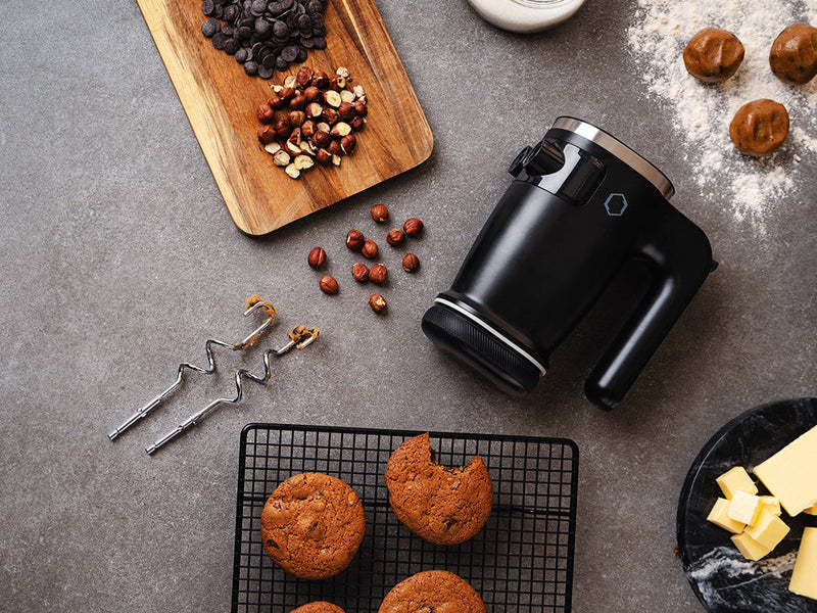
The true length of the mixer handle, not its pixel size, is 15 cm.
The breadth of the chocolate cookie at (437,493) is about 8 cm.
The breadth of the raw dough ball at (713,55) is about 4 cm.
